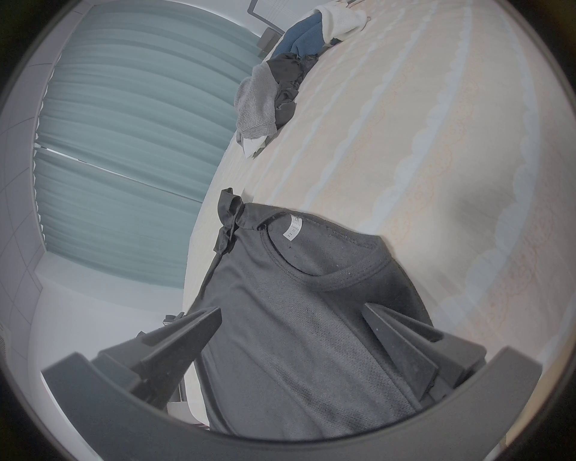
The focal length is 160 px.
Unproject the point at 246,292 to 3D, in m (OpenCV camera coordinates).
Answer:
(-0.061, 0.090, 0.214)

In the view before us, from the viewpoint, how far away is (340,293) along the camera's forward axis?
11.0cm

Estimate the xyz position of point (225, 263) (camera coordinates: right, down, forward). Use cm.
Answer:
(-13.4, 7.0, 31.7)

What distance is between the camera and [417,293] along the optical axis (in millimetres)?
70

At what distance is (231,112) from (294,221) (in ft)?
5.048

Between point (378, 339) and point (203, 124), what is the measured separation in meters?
1.673

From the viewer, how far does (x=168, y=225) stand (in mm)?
1573

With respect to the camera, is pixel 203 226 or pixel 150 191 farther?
pixel 150 191

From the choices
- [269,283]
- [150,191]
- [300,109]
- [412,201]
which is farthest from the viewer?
[150,191]

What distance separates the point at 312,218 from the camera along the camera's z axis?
0.148 metres

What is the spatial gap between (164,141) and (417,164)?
172.8 cm

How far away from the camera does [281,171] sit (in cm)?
23.6

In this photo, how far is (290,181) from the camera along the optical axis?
0.679 feet

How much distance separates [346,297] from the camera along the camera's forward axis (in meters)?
0.104

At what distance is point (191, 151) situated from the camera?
122.7cm

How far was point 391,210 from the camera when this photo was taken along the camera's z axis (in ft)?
0.316

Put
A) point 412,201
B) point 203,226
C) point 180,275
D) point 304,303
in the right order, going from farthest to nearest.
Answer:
point 180,275, point 203,226, point 304,303, point 412,201

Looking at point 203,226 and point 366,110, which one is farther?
point 203,226

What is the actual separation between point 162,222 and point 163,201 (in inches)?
10.99

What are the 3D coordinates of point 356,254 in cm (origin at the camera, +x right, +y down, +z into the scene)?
(5.0, 1.7, 10.6)

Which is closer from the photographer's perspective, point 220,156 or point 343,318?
point 343,318

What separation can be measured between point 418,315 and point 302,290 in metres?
0.094

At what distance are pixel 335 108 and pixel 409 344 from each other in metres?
0.245
